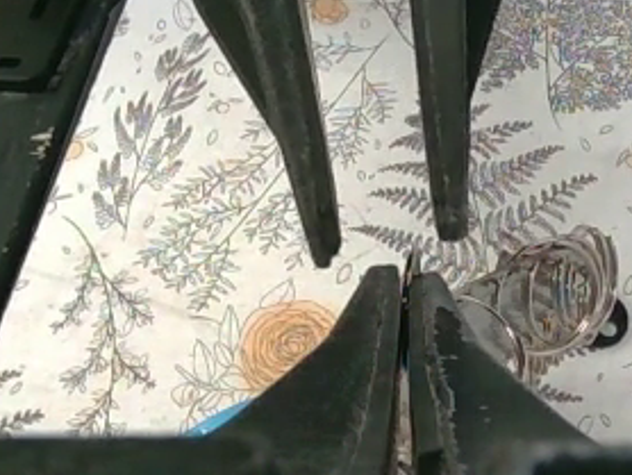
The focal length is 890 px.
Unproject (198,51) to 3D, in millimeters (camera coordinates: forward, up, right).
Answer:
(415, 86, -53)

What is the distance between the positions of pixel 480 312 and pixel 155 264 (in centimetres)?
12.9

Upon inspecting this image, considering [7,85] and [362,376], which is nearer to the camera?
[362,376]

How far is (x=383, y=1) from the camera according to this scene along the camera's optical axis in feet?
1.375

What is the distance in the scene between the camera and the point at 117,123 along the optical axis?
15.69 inches

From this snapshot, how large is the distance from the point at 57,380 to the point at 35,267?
0.051 m

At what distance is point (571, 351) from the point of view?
31.7 cm

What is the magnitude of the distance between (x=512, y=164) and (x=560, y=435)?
29.4cm

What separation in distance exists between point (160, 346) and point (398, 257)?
0.095 meters

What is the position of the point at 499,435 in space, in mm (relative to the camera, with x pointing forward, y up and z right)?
(80, -18, 17)

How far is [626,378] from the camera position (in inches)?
12.23

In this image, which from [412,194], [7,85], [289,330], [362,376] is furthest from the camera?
[7,85]

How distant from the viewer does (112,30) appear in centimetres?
43.2

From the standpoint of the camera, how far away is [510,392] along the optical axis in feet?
0.304

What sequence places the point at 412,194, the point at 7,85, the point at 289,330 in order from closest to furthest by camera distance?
the point at 289,330 → the point at 412,194 → the point at 7,85

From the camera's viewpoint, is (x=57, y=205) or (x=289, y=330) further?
(x=57, y=205)

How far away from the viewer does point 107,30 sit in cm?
43.2

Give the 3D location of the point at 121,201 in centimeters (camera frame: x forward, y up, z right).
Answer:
(37.7, 1.5, -7.9)

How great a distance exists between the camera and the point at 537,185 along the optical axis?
35.6 cm

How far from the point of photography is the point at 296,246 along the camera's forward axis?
1.167ft

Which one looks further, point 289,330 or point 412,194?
point 412,194

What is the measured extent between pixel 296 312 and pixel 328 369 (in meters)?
0.241

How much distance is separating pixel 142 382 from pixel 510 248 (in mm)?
146
